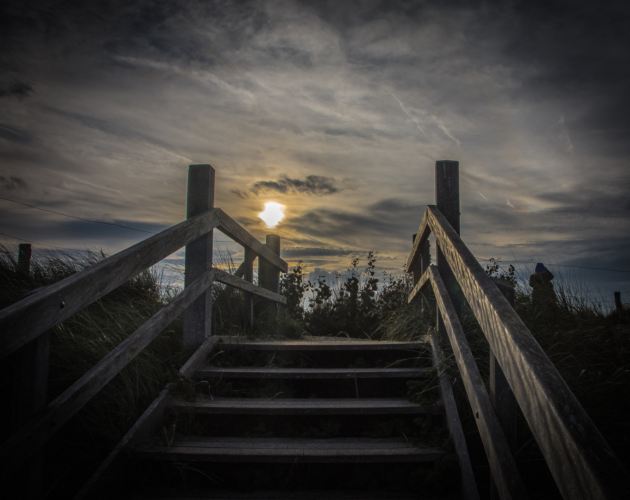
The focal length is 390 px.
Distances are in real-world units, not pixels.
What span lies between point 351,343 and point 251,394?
906mm

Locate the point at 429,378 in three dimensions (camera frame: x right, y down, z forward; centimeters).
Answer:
(80, 90, 274)

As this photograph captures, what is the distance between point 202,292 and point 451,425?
203 cm

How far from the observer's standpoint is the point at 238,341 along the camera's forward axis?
130 inches

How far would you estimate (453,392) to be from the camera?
2.45 metres

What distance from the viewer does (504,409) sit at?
1757mm

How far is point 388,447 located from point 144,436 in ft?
4.53

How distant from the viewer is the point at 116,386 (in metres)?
2.44

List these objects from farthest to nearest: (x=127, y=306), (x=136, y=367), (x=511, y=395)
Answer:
(x=127, y=306)
(x=136, y=367)
(x=511, y=395)

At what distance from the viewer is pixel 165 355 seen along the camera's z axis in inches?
121

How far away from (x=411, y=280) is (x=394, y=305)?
0.78 meters

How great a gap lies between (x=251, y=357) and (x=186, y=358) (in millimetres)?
524

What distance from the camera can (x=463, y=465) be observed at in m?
1.98

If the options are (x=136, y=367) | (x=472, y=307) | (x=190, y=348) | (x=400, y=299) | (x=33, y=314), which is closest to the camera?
(x=33, y=314)

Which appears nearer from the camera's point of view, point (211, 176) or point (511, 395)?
point (511, 395)

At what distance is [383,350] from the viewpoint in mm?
3203

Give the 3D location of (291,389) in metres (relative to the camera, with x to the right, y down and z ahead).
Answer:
(-0.17, 1.05, 2.96)

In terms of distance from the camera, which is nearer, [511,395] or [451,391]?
[511,395]

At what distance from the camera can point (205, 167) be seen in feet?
10.9

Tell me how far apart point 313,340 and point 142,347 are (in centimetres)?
275

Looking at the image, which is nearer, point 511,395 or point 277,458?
point 511,395

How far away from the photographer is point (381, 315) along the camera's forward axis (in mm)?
6180

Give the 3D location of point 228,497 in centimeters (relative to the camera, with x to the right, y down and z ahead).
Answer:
(-44, 127, 201)
